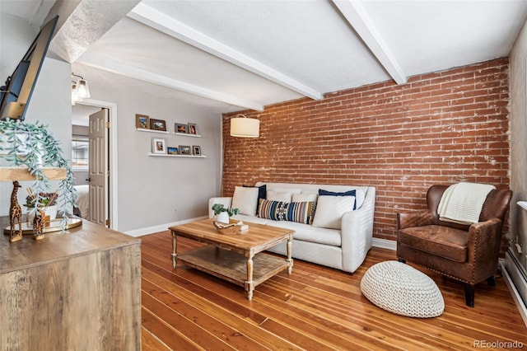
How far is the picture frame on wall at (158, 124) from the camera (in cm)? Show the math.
Edges: (149, 123), (166, 126)
Physical size ≈ 29.3 cm
Apparent size = sqrt((166 - 149)^2 + (126 - 123)^2) = 17 px
Focal length ≈ 260 px
Distance = focal length * physical size / apparent size = 260 * 29.3 / 17 = 448.1 cm
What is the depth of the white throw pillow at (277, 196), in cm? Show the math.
Edges: (266, 194), (291, 197)
Physical size ≈ 37.3 cm
Apparent size = sqrt((291 - 266)^2 + (197 - 194)^2) = 25 px
Distance = focal length * physical size / apparent size = 260 * 37.3 / 25 = 387.9 cm
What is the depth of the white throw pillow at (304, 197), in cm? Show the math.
Edges: (291, 197), (317, 197)
Physical size ≈ 34.7 cm
Apparent size = 317 - 291 = 26 px
Distance = focal length * physical size / apparent size = 260 * 34.7 / 26 = 347.0 cm
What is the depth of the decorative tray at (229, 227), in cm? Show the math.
Edges: (213, 224), (242, 224)
Physical size ≈ 29.8 cm
Apparent size = 242 - 213 = 29 px
Distance = focal length * physical size / apparent size = 260 * 29.8 / 29 = 267.2 cm
